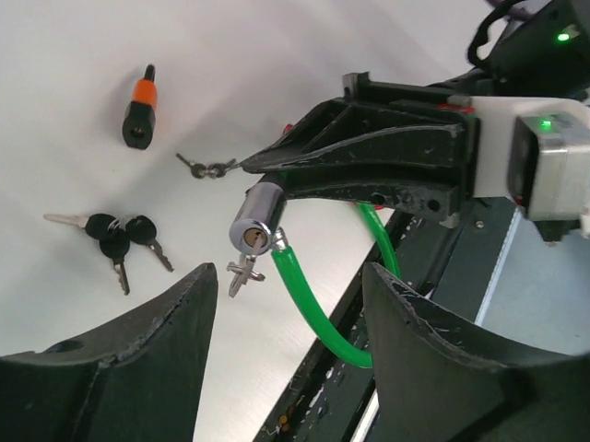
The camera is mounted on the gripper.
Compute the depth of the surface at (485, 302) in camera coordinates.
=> Around 44.3cm
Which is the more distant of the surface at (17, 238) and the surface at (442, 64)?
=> The surface at (442, 64)
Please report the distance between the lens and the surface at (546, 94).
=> Around 24.1cm
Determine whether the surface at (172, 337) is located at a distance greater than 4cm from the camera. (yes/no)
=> Yes
